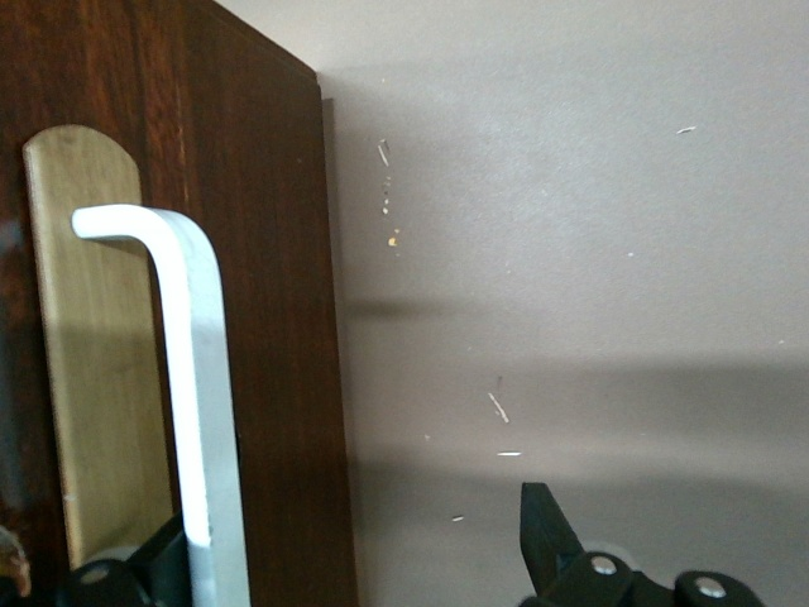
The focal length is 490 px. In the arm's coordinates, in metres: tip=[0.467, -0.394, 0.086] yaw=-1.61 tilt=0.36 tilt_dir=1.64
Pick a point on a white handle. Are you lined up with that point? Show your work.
White handle: at (188, 393)
Where the gripper would land: (454, 406)
Error right in the picture ~ -0.022 m
Error up in the picture ~ 0.048 m
Picture right, in the arm's axes = (cos(yaw), sin(yaw)) = (cos(-1.61), sin(-1.61)) = (-0.039, -0.999)
Picture up, in the arm's axes = (-sin(yaw), cos(yaw)) = (0.999, -0.039)
Move = error right * picture right + error up * picture up = -0.022 * (-0.039, -0.999) + 0.048 * (0.999, -0.039) = (0.049, 0.020) m
Goal = tip + move = (0.467, -0.394) + (0.049, 0.020) = (0.516, -0.374) m
Length of the move = sqrt(0.049**2 + 0.020**2) = 0.053 m
Lined up (within 0.02 m)? 0.053 >= 0.02, so no
